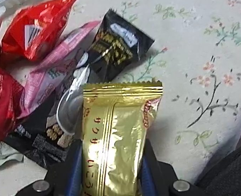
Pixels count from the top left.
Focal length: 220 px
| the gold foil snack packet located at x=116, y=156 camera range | 4.1 in |
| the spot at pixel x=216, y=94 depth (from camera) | 6.2 in |
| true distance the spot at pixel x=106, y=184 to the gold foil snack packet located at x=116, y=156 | 0.6 in |
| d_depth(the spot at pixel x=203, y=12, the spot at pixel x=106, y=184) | 3.8 in |
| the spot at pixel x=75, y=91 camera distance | 6.0 in |
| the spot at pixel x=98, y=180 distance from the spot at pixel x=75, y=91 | 2.9 in |
